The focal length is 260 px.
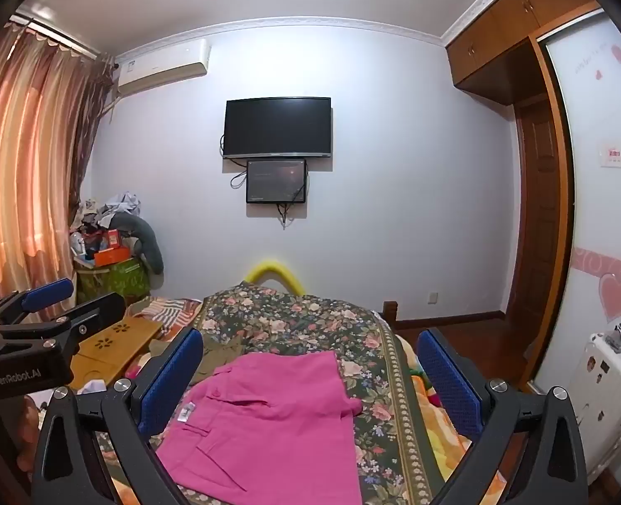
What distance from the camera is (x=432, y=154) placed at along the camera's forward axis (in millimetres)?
1695

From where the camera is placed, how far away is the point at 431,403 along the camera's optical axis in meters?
0.48

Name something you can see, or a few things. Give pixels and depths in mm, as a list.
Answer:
- pants [271,424]: 397 mm

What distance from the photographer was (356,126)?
5.392 ft

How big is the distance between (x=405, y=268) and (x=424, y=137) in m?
1.02

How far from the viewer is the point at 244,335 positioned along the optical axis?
840 millimetres

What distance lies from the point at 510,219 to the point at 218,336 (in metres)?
2.46

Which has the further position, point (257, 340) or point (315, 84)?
point (315, 84)

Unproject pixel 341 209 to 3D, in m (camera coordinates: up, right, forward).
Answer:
(0.295, 0.211, 1.750)

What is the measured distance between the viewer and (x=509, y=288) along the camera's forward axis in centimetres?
188.5

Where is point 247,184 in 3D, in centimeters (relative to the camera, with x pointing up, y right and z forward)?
(45.6, -41.7, 162.6)

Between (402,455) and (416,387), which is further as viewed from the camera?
(416,387)

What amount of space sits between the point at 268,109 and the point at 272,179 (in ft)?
1.66

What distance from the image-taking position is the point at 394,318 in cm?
120.2

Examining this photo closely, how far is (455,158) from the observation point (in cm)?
170.3

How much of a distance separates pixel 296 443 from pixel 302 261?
147.6 cm

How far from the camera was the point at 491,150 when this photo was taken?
5.565 feet

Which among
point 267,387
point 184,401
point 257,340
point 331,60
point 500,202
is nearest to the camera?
point 184,401
